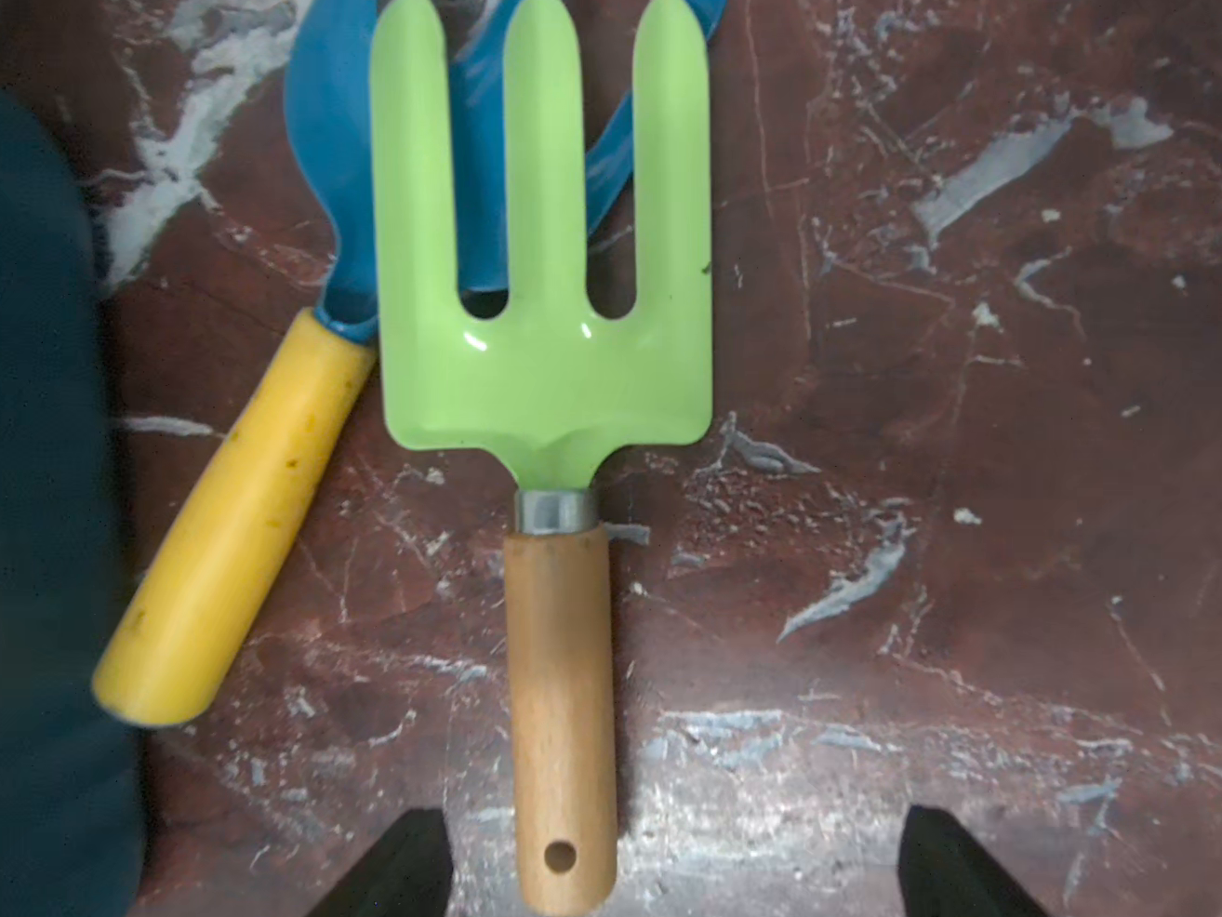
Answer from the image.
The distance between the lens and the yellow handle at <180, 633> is 0.15 m.
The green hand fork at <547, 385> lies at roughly 0.14 m from the camera.
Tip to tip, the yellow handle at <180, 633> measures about 0.10 m.
